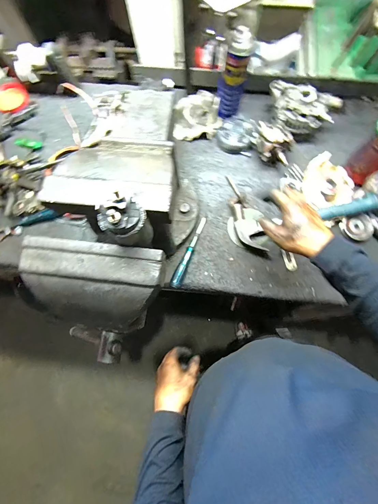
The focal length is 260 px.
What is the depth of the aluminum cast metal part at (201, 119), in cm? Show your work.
Edges: (198, 91), (198, 139)
Actual span parallel to the image plane ≈ 13.6 cm
Span in pixels = 139 - 91 = 48 px
Distance = focal length * actual span / span in pixels = 260 * 13.6 / 48 = 73.7 cm
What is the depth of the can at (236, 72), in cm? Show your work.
Edges: (245, 26), (223, 119)
Actual span parallel to the image plane ≈ 22.6 cm
Span in pixels = sqrt((245 - 223)^2 + (119 - 26)^2) = 96 px
Distance = focal length * actual span / span in pixels = 260 * 22.6 / 96 = 61.2 cm
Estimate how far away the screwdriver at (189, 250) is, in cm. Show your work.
Edges: (205, 217), (173, 288)
Actual span parallel to the image plane ≈ 18.7 cm
Span in pixels = sqrt((205 - 173)^2 + (288 - 217)^2) = 78 px
Distance = focal length * actual span / span in pixels = 260 * 18.7 / 78 = 62.3 cm
